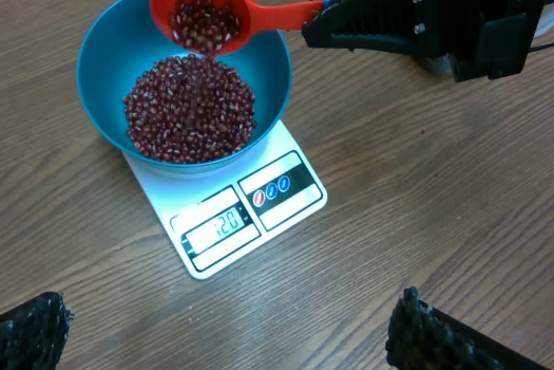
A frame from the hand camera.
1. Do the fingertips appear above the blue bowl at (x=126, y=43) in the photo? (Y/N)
N.
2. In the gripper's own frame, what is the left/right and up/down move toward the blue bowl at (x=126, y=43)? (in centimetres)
Left: 9.7 centimetres and up: 5.6 centimetres.
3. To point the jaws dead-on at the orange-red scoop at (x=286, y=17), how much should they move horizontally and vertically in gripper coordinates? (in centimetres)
Right: 3.1 centimetres and up: 7.5 centimetres.
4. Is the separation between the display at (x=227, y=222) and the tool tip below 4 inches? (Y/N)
N.
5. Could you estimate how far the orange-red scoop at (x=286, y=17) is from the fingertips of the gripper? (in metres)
0.177 metres.
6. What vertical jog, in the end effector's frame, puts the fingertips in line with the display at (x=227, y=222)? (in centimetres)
Down: 9.5 centimetres.
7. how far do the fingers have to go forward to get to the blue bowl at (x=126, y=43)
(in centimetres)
26.2 centimetres.
